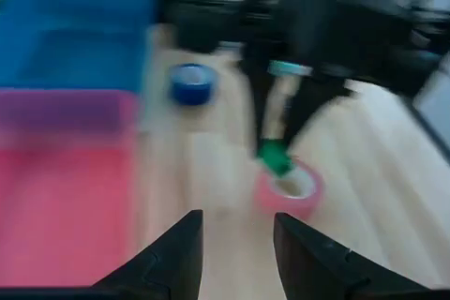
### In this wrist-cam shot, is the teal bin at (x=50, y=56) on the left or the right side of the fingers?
left

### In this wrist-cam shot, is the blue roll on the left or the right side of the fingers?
left

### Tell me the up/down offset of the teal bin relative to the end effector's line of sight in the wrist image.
up: 6.3 centimetres

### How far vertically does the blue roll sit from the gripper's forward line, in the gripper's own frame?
up: 2.9 centimetres

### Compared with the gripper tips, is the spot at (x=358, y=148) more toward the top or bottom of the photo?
top

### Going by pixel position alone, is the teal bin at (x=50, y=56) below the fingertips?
no

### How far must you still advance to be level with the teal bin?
35.7 centimetres

